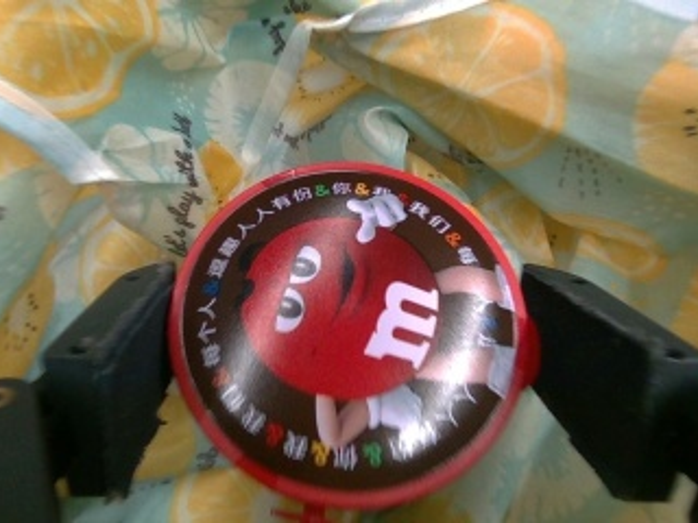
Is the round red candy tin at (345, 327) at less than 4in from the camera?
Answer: yes
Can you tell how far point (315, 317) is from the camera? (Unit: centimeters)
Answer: 7.6cm
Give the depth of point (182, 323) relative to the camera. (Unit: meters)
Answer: 0.075m
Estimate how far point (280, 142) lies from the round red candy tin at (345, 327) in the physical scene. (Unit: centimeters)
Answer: 11.3cm
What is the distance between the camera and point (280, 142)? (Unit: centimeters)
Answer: 17.2cm
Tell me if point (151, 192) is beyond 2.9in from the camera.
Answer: yes
